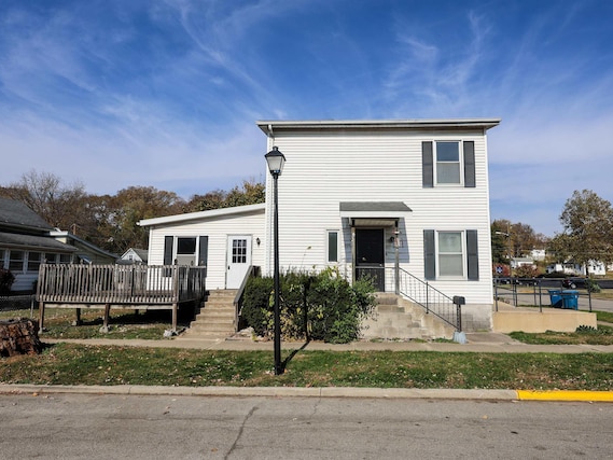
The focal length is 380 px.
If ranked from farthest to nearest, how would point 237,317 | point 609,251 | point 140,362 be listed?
point 609,251 → point 237,317 → point 140,362

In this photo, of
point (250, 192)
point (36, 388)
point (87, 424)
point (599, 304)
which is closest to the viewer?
point (87, 424)

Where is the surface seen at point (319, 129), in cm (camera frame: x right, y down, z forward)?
(46, -347, 1303)

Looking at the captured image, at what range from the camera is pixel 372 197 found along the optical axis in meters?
12.8

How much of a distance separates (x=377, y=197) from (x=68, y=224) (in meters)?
45.6

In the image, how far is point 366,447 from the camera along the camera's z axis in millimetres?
4246

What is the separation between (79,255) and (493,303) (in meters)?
26.1

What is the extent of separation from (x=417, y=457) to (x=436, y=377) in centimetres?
292

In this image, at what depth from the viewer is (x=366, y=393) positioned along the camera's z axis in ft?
20.0

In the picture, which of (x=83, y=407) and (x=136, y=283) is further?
(x=136, y=283)

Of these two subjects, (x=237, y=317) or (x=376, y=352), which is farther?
(x=237, y=317)

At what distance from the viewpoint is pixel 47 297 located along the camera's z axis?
11.5 meters

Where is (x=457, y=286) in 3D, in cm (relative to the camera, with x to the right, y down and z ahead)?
(495, 183, 1216)

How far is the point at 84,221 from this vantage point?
48.3 metres

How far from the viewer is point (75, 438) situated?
4576 mm

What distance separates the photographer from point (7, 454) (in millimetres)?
4173

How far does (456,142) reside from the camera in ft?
41.8

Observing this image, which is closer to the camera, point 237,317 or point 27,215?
point 237,317

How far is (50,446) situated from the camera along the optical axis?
4.36 metres

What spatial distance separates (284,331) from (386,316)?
2852 millimetres

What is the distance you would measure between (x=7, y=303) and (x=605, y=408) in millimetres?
21738

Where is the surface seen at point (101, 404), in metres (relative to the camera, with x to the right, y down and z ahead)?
(-3.10, 2.65, 5.85)

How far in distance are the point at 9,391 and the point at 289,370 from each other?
465cm
